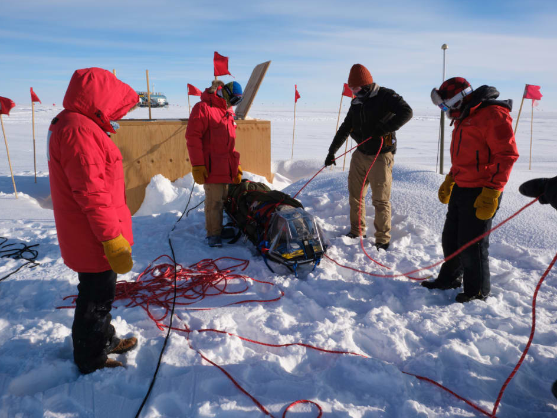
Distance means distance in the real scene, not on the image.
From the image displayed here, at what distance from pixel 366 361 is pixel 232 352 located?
845 mm

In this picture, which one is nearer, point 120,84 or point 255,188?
point 120,84

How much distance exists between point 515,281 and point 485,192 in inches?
44.7

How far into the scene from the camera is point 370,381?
2.11 m

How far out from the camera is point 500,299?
3002 mm

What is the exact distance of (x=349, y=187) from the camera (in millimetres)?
4375

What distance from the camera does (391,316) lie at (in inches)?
111

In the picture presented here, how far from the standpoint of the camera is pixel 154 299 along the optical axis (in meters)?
3.04

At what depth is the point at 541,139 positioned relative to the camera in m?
19.0

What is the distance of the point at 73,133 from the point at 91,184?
0.86 ft

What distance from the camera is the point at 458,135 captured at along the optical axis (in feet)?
9.39

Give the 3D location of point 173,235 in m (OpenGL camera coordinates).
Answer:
(-1.33, -0.33, -4.57)

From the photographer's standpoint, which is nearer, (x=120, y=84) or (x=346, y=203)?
(x=120, y=84)

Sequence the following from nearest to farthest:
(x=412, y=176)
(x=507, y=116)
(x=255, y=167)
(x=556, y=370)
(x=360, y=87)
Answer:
(x=556, y=370)
(x=507, y=116)
(x=360, y=87)
(x=412, y=176)
(x=255, y=167)

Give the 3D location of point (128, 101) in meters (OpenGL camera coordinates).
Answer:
(-0.87, 0.62, -2.09)

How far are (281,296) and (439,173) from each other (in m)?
4.16

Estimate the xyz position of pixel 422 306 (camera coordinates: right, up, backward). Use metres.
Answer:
(1.17, -0.79, -2.98)

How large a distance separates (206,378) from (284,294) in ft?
3.81

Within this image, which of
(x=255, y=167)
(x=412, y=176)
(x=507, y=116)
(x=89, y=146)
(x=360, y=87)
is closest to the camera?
(x=89, y=146)

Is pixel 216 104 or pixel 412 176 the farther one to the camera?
pixel 412 176

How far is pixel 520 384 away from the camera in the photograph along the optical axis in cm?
211

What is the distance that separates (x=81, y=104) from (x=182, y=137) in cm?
466

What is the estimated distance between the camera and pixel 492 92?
270 centimetres
